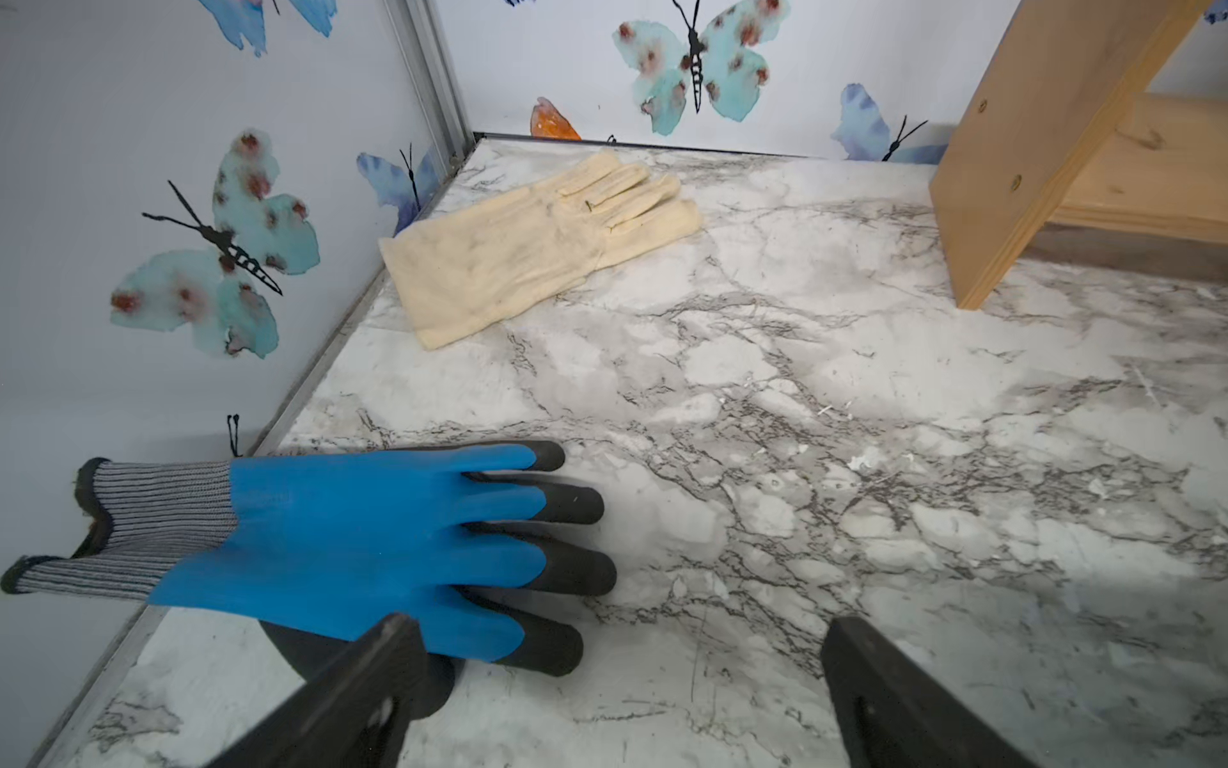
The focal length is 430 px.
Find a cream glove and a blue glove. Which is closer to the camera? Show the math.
Cream glove: pixel (531, 246), depth ≈ 34.5 cm
Blue glove: pixel (345, 532), depth ≈ 20.3 cm
Comparison: 20.3 < 34.5
Closer: blue glove
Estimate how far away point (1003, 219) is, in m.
0.263
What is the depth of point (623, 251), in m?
0.339
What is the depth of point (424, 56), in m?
0.430
